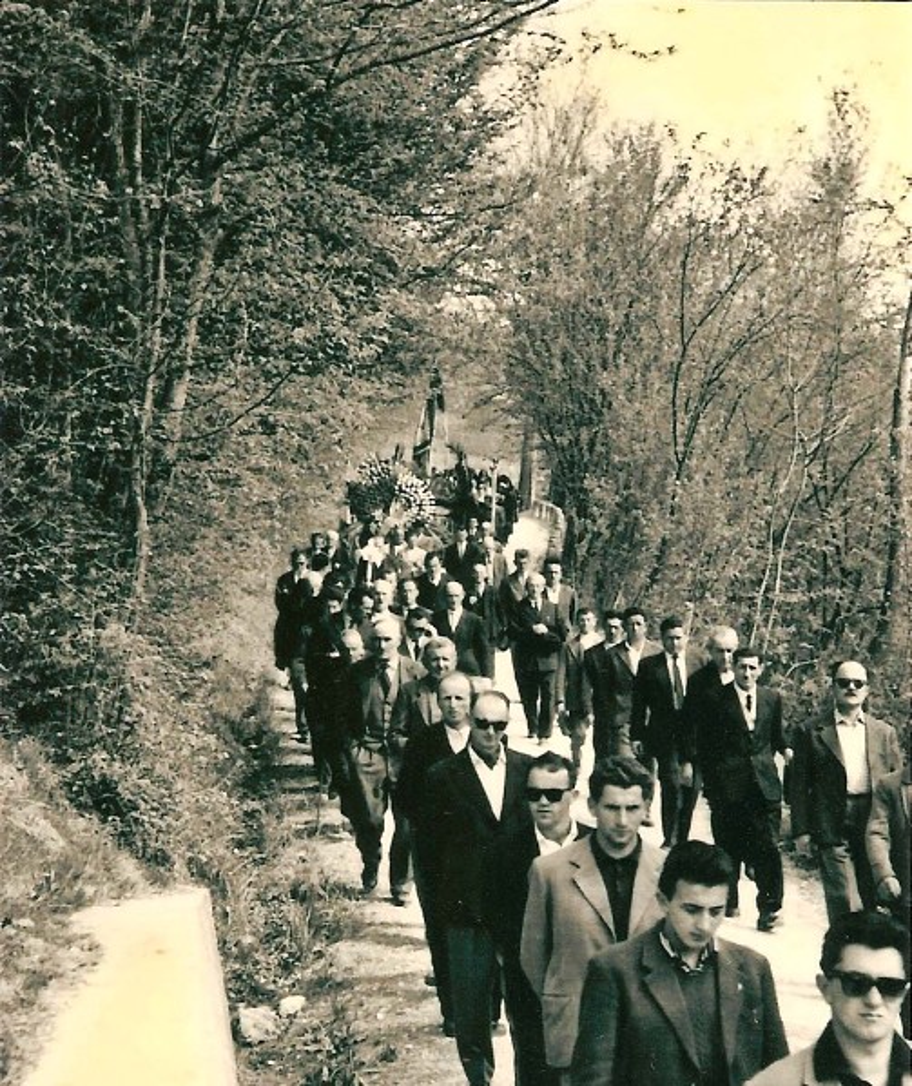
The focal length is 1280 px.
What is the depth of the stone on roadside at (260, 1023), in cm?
705.9
